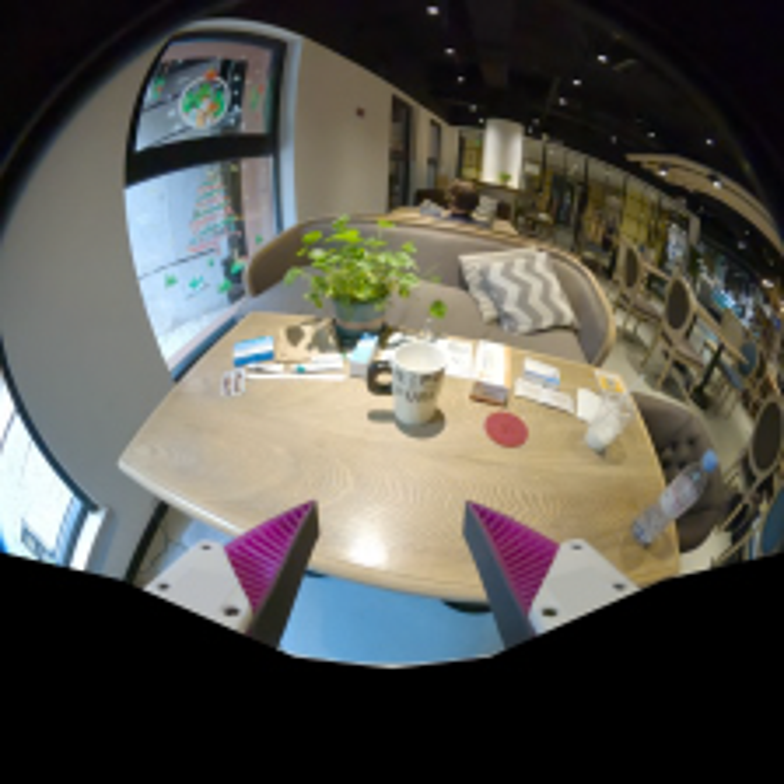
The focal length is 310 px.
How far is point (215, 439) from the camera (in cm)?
50.7
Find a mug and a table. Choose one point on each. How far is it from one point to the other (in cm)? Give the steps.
Mug: at (418, 383), depth ≈ 48.8 cm
Table: at (246, 474), depth ≈ 46.0 cm
Difference in the image plane ≈ 32.5 cm
Depth difference = 48.8 − 46.0 = 2.8 cm
Straight-line distance = √(difference in the image plane² + depth difference²) = √(32.5² + 2.8²) = 32.6 cm
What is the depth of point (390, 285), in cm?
70.6
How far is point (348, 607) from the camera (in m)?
0.77
